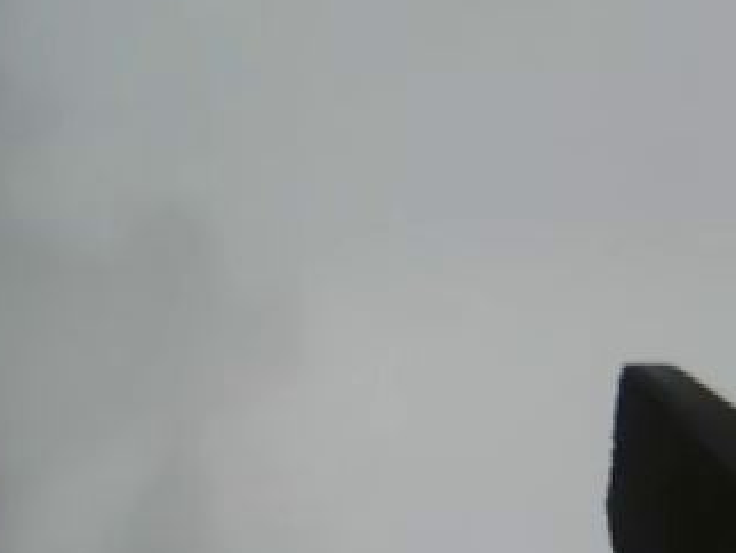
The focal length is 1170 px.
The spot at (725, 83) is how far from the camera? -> 43.3 cm
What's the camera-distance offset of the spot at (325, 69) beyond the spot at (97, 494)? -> 8.8 cm
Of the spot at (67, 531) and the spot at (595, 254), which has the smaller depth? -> the spot at (67, 531)
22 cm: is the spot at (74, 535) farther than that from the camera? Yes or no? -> yes
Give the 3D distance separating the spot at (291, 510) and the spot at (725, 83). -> 22.2 cm
